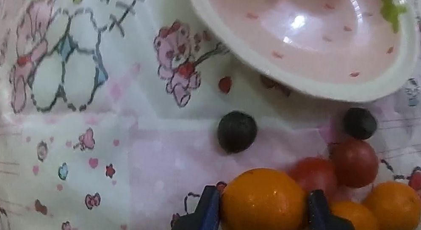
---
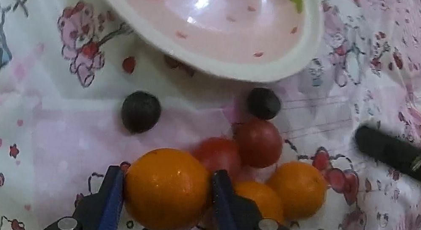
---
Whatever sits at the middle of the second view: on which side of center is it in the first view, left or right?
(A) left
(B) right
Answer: B
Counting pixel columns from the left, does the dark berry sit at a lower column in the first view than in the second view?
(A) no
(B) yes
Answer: A
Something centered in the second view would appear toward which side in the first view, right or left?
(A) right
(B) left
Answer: A
